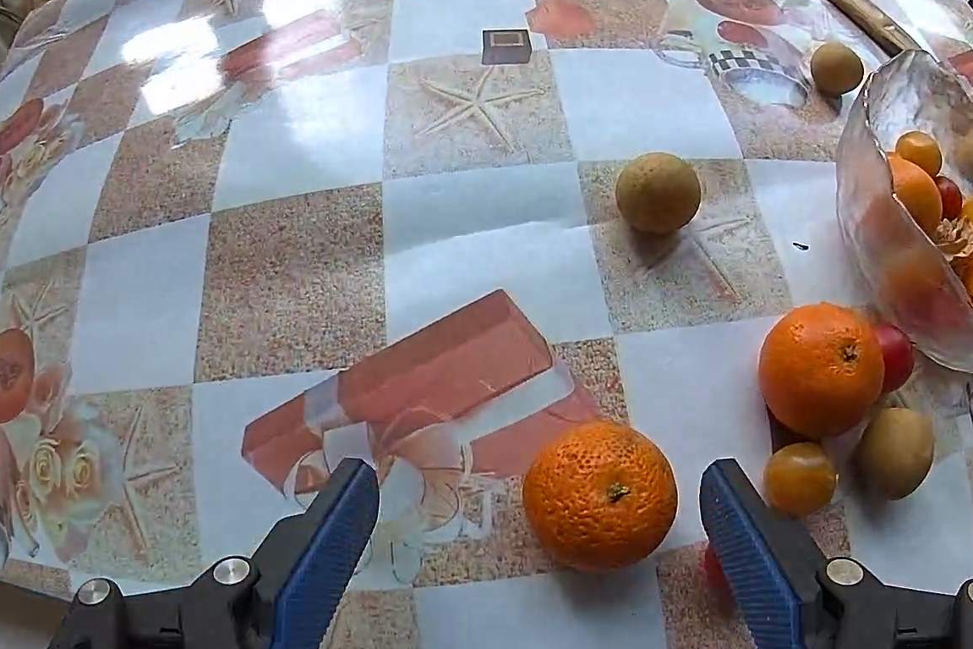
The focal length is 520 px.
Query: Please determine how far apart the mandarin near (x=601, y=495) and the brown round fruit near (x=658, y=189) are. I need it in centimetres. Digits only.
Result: 8.9
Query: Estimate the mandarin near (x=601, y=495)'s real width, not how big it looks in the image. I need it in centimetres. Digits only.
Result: 3.5
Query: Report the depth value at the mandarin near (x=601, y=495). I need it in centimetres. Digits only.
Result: 10.9
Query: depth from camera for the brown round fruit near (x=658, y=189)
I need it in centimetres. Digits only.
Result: 14.8
